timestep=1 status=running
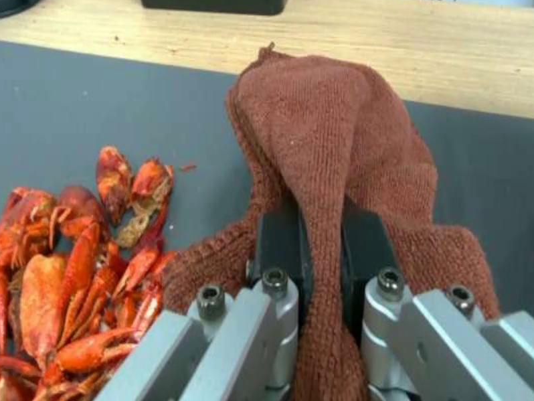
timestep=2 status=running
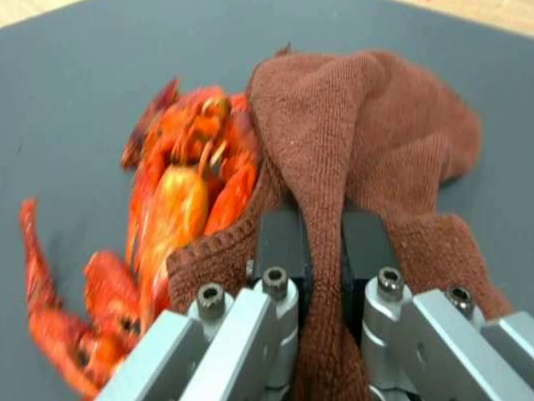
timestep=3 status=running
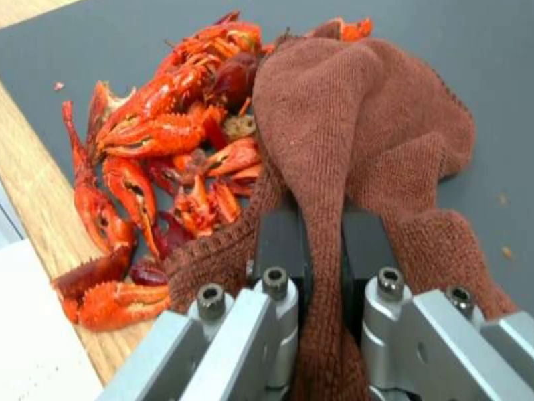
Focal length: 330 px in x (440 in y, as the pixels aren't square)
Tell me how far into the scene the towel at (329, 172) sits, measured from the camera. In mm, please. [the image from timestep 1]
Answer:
The depth is 119mm.
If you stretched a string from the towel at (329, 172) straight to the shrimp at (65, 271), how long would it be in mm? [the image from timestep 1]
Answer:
Looks like 166mm.
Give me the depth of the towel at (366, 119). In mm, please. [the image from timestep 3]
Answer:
Maybe 148mm.
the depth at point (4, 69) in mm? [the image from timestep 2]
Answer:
Approximately 300mm.
